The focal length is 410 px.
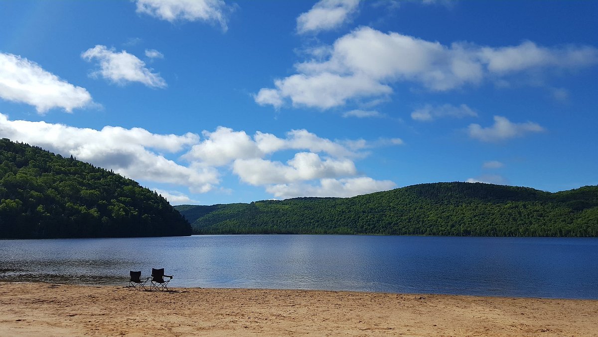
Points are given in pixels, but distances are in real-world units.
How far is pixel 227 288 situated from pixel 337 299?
34.0ft

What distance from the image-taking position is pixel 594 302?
88.1 ft

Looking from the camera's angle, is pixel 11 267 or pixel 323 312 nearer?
pixel 323 312

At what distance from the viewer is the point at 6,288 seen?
2677 cm

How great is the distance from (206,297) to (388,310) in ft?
36.3

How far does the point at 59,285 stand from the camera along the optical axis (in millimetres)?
29047

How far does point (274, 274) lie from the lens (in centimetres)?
4334

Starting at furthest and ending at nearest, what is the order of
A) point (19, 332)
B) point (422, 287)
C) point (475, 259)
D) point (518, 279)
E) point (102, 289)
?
point (475, 259), point (518, 279), point (422, 287), point (102, 289), point (19, 332)

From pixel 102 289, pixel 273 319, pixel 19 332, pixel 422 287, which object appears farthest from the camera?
pixel 422 287

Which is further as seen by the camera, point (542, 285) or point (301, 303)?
point (542, 285)

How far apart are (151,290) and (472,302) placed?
69.0 ft

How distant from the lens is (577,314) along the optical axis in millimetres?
21766

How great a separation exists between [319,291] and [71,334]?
715 inches

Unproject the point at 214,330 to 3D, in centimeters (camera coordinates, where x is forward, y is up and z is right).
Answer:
(1545, -616, -324)

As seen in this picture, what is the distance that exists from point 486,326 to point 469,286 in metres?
19.8

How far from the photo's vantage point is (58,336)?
13766mm

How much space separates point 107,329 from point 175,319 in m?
3.03

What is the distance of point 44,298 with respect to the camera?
23234 mm

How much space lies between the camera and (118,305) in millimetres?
21250

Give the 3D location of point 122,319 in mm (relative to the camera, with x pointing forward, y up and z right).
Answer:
(17344, -6464, -7562)

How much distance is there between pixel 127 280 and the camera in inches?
1374

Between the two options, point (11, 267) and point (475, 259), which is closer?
point (11, 267)

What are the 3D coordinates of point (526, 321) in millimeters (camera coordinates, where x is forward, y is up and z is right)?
(19109, -7216, 10730)
